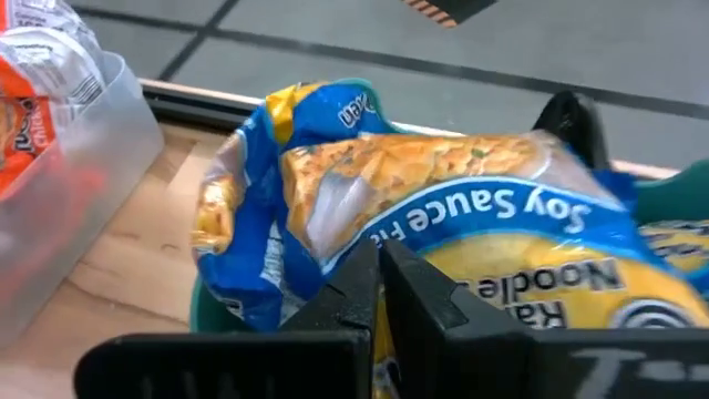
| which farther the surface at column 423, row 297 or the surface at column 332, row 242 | the surface at column 332, row 242 |
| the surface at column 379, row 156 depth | 0.119 metres |
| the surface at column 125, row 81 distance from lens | 0.220 metres |
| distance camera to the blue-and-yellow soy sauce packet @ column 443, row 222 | 0.109 metres |
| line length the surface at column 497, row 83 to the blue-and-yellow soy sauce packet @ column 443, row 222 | 1.489 metres |
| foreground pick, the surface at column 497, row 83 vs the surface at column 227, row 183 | the surface at column 227, row 183 |
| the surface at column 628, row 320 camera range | 0.091 metres |
